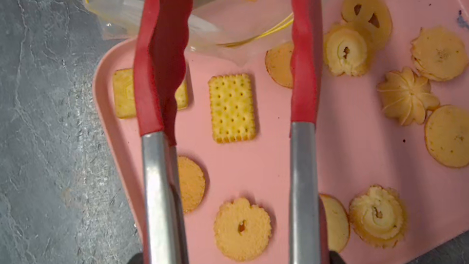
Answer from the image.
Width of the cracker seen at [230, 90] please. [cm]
3.3 cm, roughly.
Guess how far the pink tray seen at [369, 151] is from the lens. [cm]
25.1 cm.
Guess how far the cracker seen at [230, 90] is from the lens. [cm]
Roughly 25.0 cm from the viewpoint.
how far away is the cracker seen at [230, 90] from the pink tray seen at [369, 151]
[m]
Roughly 0.116 m.
